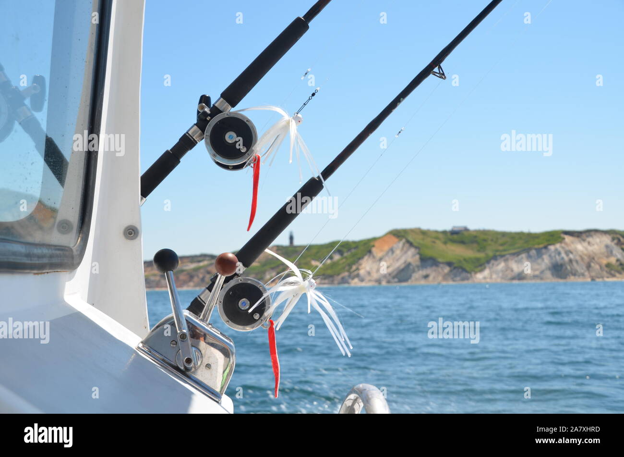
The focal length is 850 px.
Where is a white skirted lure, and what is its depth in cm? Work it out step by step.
Location: (314, 300)
Edges: (264, 250), (352, 346)
Size in pixels = sqrt((352 - 264)**2 + (346 - 250)**2) = 130 px
Real size ~ 21.4 cm
Distance from the camera = focal length * real size / size in pixels = 850 * 21.4 / 130 = 139.9 cm
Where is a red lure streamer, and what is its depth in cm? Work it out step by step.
Location: (255, 189)
Edges: (248, 231), (258, 154)
Size in pixels = sqrt((258 - 248)**2 + (231 - 154)**2) = 78 px
Real size ~ 13.8 cm
Distance from the camera = focal length * real size / size in pixels = 850 * 13.8 / 78 = 150.4 cm
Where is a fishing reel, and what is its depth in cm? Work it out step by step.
Location: (230, 140)
Edges: (230, 111), (231, 169)
Size in pixels = sqrt((231 - 230)**2 + (169 - 111)**2) = 58 px
Real size ~ 10.2 cm
Distance from the camera = focal length * real size / size in pixels = 850 * 10.2 / 58 = 149.5 cm
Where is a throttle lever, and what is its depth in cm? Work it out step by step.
Location: (168, 267)
Edges: (163, 250), (191, 369)
Size in pixels = sqrt((191 - 163)**2 + (369 - 250)**2) = 122 px
Real size ~ 18.7 cm
Distance from the camera = focal length * real size / size in pixels = 850 * 18.7 / 122 = 130.3 cm
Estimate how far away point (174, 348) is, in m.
1.277
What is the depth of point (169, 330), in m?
1.277
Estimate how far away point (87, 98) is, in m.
1.430
